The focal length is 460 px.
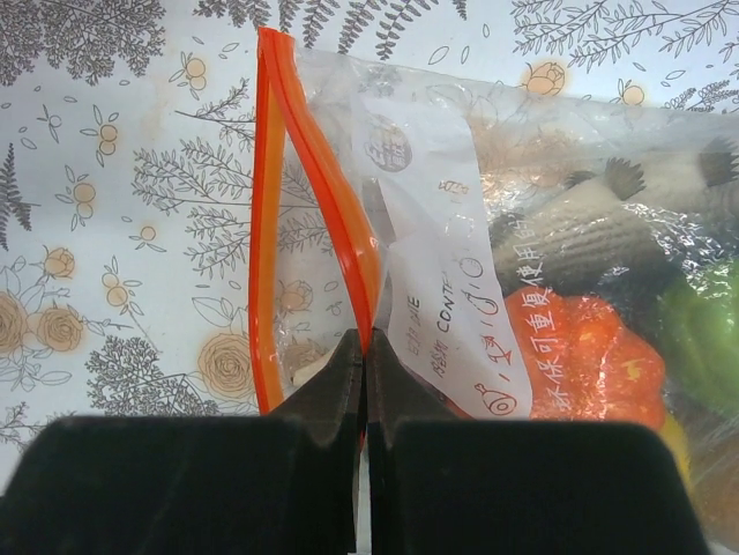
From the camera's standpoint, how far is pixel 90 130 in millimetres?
249

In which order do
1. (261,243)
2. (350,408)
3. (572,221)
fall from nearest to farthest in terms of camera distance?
(350,408) → (572,221) → (261,243)

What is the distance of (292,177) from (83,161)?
0.393ft

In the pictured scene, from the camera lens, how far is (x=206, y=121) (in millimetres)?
244

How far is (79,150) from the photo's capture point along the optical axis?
0.25m

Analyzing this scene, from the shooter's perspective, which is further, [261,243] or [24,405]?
[24,405]

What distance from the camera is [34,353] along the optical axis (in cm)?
27.0

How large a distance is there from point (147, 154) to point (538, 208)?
21.0cm

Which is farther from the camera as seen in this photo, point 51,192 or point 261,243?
point 51,192

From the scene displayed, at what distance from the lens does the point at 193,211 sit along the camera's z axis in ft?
0.82

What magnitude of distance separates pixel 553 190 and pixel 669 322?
79mm

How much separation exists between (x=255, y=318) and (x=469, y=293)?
0.14m

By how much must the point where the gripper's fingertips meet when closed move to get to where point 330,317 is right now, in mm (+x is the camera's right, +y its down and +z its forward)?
(-20, 0, 104)

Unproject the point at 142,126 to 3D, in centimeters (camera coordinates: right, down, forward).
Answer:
(-12.5, -8.5, 24.7)

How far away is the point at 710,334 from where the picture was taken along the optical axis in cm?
18.0

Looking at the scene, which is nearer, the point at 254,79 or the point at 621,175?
the point at 621,175

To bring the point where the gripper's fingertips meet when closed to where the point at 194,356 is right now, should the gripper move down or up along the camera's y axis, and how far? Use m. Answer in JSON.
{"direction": "down", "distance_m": 0.024}

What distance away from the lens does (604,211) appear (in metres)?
0.21

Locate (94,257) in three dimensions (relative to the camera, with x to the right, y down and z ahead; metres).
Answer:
(-0.159, -0.015, 0.259)

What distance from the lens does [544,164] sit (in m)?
0.23

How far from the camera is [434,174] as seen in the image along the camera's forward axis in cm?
17.4

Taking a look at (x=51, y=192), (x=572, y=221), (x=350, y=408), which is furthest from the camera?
(x=51, y=192)

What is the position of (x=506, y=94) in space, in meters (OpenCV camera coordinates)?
(0.070, -0.096, 0.230)

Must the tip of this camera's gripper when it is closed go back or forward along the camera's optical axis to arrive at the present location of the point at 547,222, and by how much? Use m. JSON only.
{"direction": "forward", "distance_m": 0.066}

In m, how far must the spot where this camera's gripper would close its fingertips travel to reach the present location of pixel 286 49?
0.10

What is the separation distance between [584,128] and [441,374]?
0.530 ft

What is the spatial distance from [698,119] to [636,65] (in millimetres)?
41
